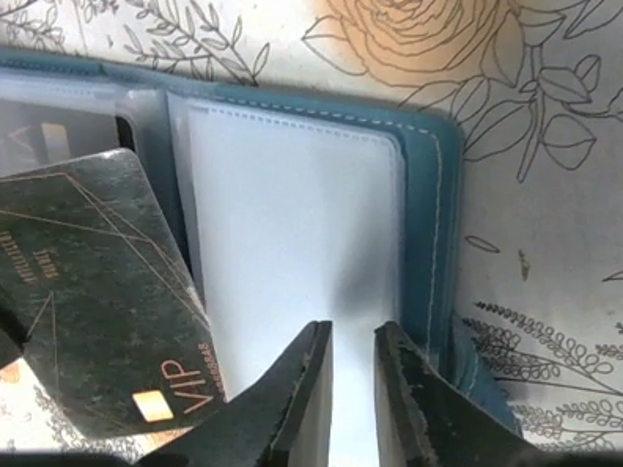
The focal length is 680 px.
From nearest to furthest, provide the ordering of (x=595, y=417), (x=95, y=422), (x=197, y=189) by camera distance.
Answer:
(x=595, y=417) < (x=197, y=189) < (x=95, y=422)

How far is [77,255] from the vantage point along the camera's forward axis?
0.168 m

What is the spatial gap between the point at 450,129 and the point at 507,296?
0.036 m

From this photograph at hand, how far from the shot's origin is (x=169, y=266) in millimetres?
170

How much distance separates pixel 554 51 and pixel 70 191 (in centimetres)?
10.8

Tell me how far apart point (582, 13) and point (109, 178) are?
0.345 ft

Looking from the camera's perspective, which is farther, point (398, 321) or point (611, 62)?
point (398, 321)

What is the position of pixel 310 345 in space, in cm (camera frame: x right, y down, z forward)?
(0.0, 2.0, 12.4)

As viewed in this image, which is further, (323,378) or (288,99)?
(288,99)

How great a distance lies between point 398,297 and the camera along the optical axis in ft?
0.476

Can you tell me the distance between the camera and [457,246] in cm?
13.7

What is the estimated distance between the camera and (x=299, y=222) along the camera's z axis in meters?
0.151

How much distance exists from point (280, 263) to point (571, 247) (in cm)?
6.6

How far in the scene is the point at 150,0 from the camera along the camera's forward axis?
0.164 meters

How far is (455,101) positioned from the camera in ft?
0.414

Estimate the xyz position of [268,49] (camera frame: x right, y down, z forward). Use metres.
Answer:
(-0.009, -0.039, 0.148)

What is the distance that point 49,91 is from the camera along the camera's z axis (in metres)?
0.178

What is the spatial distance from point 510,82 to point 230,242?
0.252ft

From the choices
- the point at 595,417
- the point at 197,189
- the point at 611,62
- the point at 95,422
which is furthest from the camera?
the point at 95,422

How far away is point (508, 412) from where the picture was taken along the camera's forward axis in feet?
0.472

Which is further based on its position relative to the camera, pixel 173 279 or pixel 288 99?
pixel 173 279

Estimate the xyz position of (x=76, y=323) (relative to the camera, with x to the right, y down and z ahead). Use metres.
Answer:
(-0.060, 0.023, 0.179)

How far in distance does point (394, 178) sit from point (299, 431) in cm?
6.4
